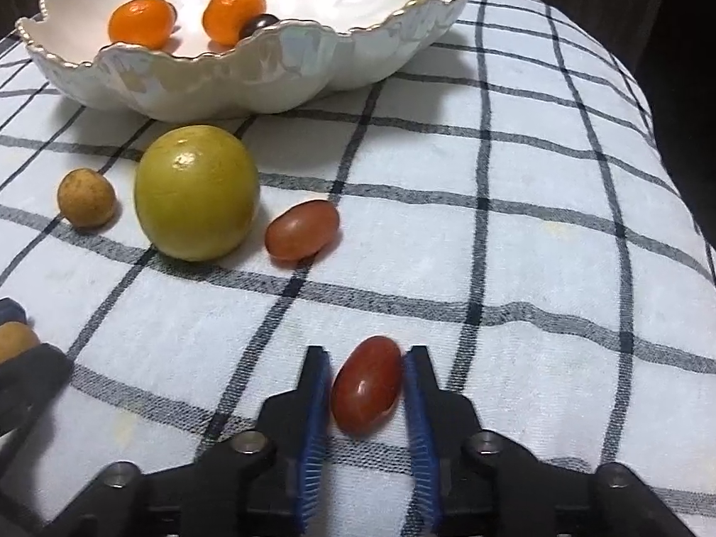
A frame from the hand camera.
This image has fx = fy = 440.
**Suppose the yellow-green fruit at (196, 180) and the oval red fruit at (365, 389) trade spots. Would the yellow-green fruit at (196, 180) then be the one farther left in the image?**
no

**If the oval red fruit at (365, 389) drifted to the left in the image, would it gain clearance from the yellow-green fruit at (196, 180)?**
no

